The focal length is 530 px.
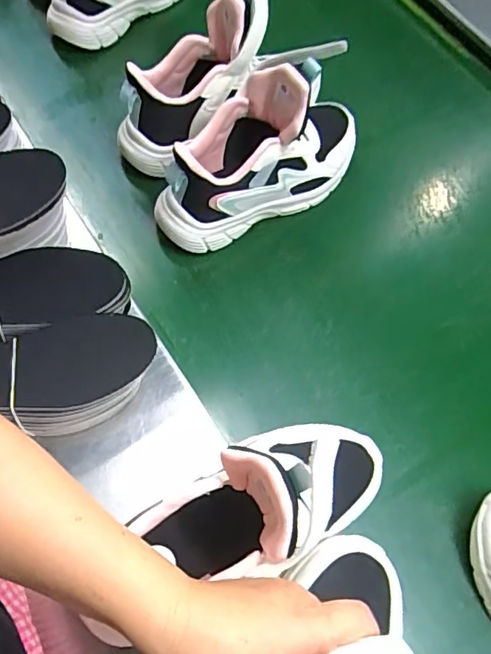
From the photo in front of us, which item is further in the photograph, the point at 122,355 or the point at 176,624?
the point at 122,355

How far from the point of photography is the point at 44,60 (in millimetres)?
667

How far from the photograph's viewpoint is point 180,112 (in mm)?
552

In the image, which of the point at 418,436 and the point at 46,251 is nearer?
the point at 46,251

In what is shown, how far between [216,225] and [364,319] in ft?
0.58

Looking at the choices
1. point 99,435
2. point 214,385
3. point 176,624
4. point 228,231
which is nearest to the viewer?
point 176,624

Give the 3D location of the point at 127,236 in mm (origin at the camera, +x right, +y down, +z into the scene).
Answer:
(-129, -95, 571)

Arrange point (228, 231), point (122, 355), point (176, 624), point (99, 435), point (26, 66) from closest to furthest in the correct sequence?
point (176, 624) < point (122, 355) < point (99, 435) < point (228, 231) < point (26, 66)

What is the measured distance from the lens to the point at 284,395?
1.663ft

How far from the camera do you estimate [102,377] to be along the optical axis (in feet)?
1.31

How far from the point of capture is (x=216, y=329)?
0.52 m

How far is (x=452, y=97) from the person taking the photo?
0.71m

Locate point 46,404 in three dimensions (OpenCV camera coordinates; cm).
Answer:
(-15.2, 5.9, 38.6)

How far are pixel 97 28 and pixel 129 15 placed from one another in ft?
0.17

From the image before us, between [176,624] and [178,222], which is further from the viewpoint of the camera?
[178,222]

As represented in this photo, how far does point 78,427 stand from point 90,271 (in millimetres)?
130

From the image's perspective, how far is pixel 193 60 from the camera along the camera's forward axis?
1.866ft

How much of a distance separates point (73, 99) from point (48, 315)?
1.107 ft

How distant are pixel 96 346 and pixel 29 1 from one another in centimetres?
53.5

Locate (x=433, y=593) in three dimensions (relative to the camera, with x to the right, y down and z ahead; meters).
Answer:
(0.153, 0.221, 0.443)

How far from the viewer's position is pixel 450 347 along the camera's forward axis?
0.56 metres

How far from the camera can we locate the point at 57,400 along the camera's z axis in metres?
0.39

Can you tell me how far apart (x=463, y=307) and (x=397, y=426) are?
161mm
